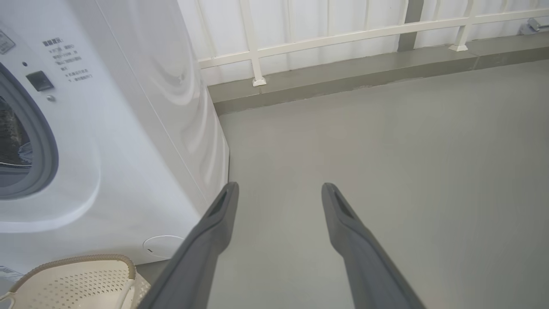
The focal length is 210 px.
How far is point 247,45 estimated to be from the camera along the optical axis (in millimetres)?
1107

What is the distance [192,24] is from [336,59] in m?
0.830

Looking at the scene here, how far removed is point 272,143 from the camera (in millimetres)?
877

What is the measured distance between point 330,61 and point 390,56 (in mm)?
345

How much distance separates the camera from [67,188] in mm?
361

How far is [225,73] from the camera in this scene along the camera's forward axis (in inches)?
47.66

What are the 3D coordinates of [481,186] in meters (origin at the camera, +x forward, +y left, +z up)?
(0.579, -0.598, -0.045)

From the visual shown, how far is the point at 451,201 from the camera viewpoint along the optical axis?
1.834 feet

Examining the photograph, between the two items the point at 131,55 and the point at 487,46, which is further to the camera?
the point at 487,46

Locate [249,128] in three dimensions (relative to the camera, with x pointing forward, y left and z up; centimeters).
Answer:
(100.0, 11.2, 20.6)

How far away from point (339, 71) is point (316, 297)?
111.7 centimetres

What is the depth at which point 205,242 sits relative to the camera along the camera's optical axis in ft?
0.248

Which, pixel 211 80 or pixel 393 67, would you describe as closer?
pixel 393 67

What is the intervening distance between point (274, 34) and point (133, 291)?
1223mm

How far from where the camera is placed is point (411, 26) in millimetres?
1086

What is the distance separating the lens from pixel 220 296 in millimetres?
475

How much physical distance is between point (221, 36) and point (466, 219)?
125.2 centimetres

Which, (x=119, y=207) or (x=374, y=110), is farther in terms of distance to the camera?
(x=374, y=110)

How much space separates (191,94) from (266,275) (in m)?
0.474

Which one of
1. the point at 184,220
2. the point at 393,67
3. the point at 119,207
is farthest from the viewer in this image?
the point at 393,67

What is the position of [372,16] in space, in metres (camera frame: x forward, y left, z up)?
(1.091, -0.526, 0.827)

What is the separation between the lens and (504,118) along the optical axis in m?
0.773

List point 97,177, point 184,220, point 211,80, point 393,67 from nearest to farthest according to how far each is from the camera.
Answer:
point 97,177, point 184,220, point 393,67, point 211,80
